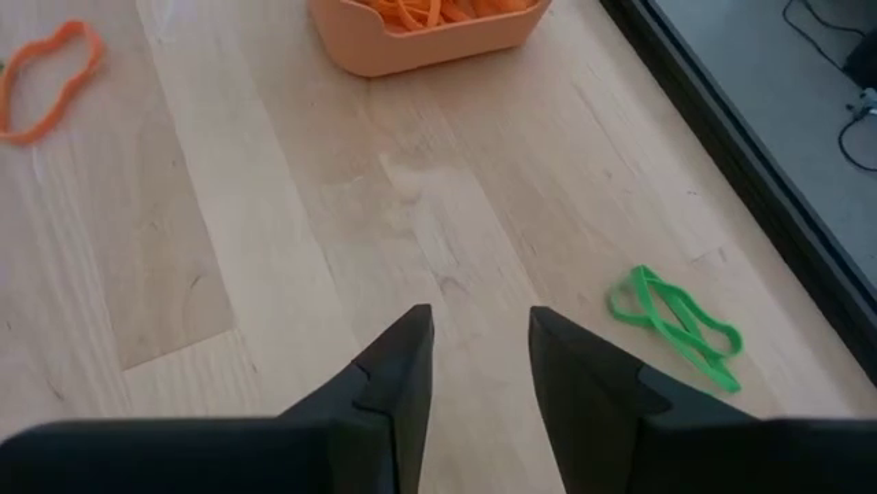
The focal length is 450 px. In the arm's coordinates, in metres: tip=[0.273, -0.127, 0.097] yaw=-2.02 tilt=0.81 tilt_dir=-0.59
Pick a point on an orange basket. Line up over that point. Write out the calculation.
Orange basket: at (373, 52)
Spot straight below the gripper: (430, 384)
Error right in the picture ~ -0.037 m
Error up in the picture ~ 0.165 m
Picture right, in the arm's axes = (cos(yaw), sin(yaw)) = (cos(-2.02), sin(-2.02)) = (-0.434, -0.901)
Picture up, in the arm's axes = (-sin(yaw), cos(yaw)) = (0.901, -0.434)
Move = error right * picture right + error up * picture up = -0.037 * (-0.434, -0.901) + 0.165 * (0.901, -0.434) = (0.165, -0.038) m
Target = tip + move = (0.273, -0.127) + (0.165, -0.038) = (0.438, -0.165) m
Distance to move = sqrt(0.165**2 + (-0.038)**2) = 0.169 m
Lined up before the move (within 0.02 m)? 0.169 >= 0.02, so no
